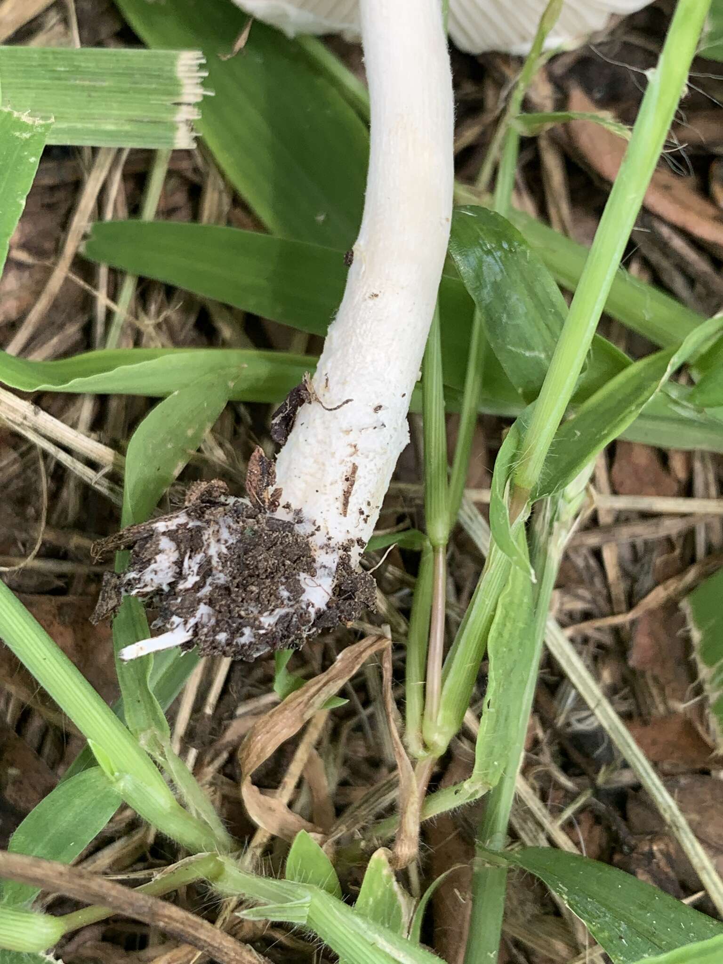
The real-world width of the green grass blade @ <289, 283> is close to 1.1 cm.
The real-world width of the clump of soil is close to 1.9 cm.
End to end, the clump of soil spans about 3.4 cm.
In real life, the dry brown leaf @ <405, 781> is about 2.7 cm long.
